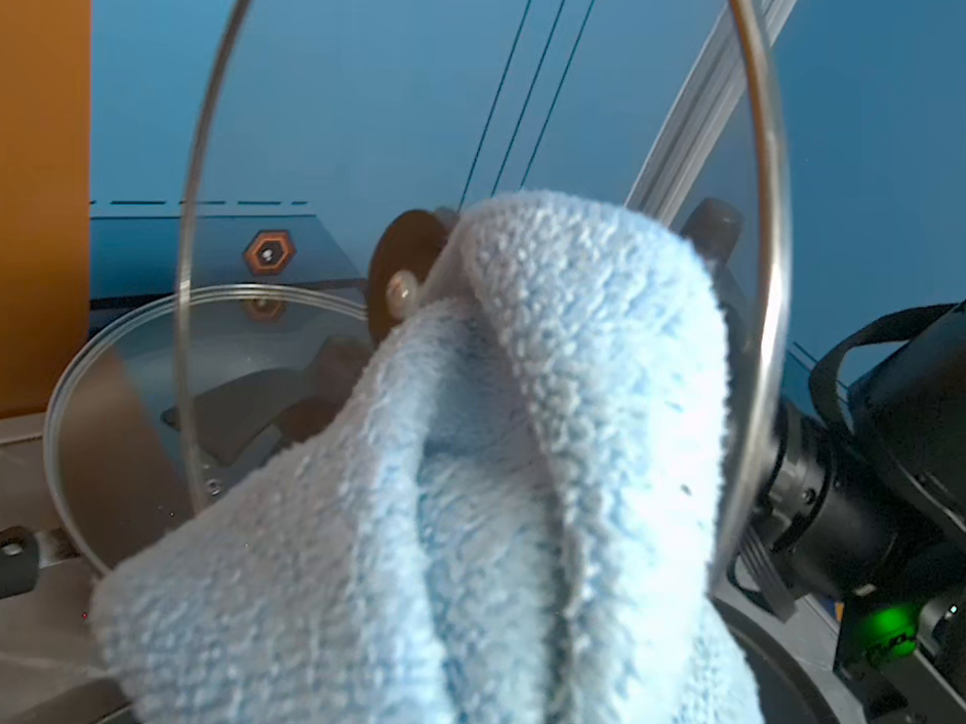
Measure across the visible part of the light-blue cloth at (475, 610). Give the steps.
Actual size ≈ 6.6 cm
Edges: (103, 648), (705, 588)
Size in pixels = √((705 − 103)² + (648 − 588)²) = 605 px
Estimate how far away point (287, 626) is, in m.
0.072
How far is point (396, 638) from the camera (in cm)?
6.8
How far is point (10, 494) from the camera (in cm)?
45.9
